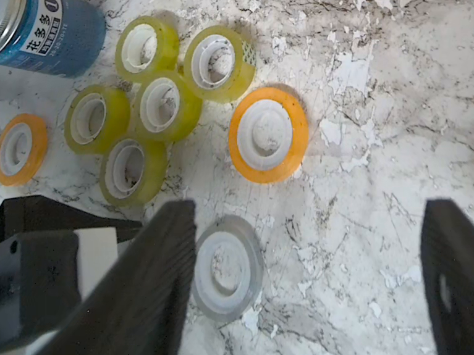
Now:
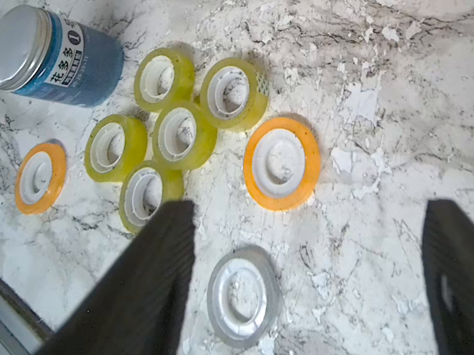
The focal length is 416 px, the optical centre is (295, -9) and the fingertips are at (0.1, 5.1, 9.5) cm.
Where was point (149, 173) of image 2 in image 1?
[131, 145]
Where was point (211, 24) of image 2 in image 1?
out of view
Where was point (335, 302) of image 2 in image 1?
[322, 276]
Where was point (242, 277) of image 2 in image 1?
[226, 249]
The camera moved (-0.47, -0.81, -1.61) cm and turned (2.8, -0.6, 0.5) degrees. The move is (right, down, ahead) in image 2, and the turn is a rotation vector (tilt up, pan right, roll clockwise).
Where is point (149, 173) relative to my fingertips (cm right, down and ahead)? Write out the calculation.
Match in image 1: (131, 145)
Lens distortion: small
Without the rotation = (131, 145) rotated by (-2.8, 0.6, -0.5) degrees = (134, 169)
Shift in x = 134 - 149 = -15 px
Pixels from centre = 134 - 295 = -161 px
Depth = (focal length * move right - pixels from centre * move ahead) / shift = (416 * (-0.47) - (-161) * (-1.61)) / (-15) = (-195.52 - 259.21) / (-15) = -454.73 / (-15) = 30.3 cm
Right of the camera: about -10.7 cm
Down from the camera: about 12.4 cm
From the fingertips = (right, down, depth) - fingertips = (-10.7, 12.4, 30.3) - (0.1, 5.1, 9.5) = (-10.8, 7.3, 20.8) cm
Between the fingers? no
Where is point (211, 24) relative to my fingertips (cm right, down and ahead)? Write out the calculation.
Match in image 1: out of view, so can't triangulate
Estimated depth: about 34.9 cm
Right of the camera: about -7.1 cm
Down from the camera: about 2.6 cm
From the fingertips = (right, down, depth) - fingertips = (-7.1, 2.6, 34.9) - (0.1, 5.1, 9.5) = (-7.2, -2.5, 25.4) cm
Between the fingers? no
